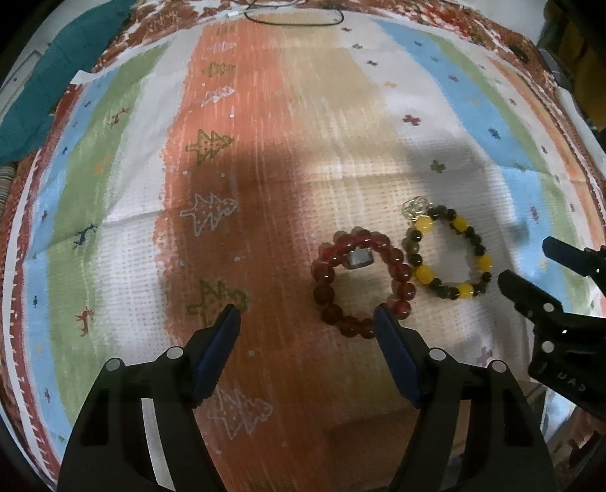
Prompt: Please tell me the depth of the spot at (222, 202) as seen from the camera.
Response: 16 cm.

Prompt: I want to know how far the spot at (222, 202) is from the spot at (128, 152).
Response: My estimate is 13 cm.

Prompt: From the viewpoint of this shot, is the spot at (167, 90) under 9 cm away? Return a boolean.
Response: False

